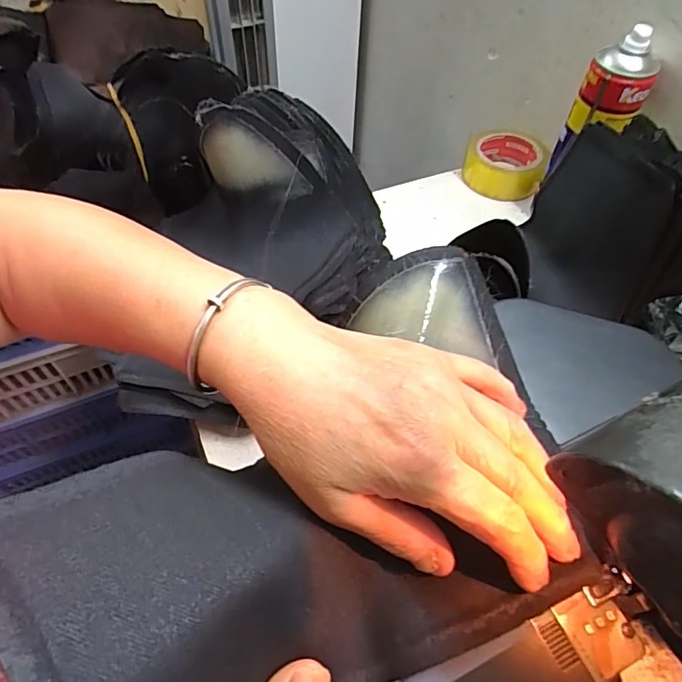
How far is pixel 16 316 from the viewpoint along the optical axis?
0.281m

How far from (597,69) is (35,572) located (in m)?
0.595

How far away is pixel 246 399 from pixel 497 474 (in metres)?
0.106

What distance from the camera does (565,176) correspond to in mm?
492

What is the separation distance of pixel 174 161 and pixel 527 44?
47.7cm

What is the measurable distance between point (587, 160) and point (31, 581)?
0.525 m

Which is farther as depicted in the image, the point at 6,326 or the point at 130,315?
the point at 6,326

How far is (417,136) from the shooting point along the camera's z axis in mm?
911

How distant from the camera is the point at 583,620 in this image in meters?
0.206

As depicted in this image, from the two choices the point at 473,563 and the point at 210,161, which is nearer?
the point at 473,563

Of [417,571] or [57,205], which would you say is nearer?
[417,571]

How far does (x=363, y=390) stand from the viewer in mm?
197

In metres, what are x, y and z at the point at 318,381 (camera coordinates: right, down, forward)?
(-0.009, 0.016, 0.197)

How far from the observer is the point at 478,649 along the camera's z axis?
199 millimetres

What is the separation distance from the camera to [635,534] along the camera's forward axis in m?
0.143

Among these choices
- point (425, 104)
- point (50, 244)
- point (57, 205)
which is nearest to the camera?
point (50, 244)

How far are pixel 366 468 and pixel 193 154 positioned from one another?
469 millimetres

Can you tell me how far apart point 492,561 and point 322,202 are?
1.140 feet

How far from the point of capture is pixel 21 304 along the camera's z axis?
0.269 metres

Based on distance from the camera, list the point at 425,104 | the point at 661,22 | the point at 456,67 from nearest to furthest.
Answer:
the point at 661,22
the point at 456,67
the point at 425,104

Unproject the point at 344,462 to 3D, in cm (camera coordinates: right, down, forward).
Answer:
(0.1, 4.7, 18.8)

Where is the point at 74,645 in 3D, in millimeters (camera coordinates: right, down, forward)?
(-81, 93, 149)

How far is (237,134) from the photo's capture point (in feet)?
1.281
